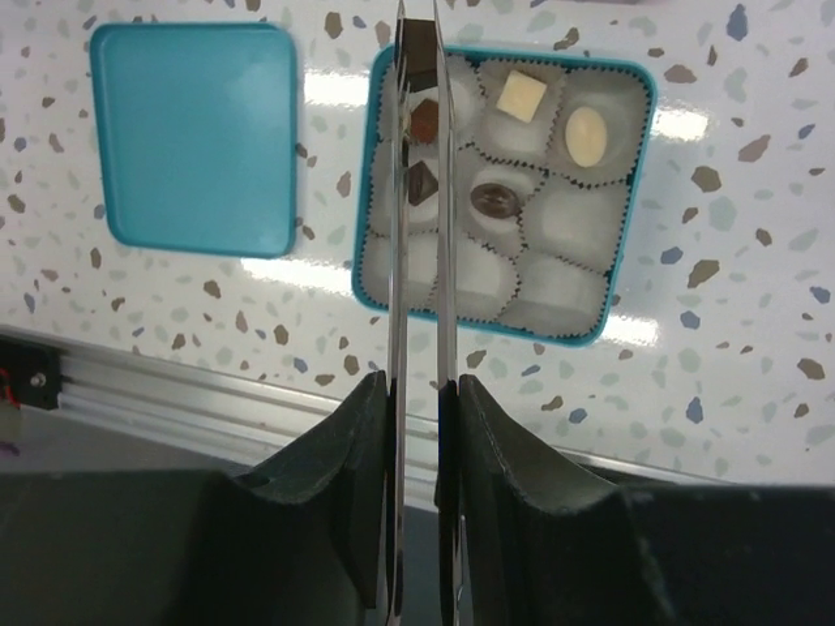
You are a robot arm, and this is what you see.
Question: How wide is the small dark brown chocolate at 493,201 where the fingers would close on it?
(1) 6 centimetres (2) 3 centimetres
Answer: 2

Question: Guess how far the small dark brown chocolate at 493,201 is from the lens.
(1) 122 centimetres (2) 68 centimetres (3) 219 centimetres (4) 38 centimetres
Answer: 4

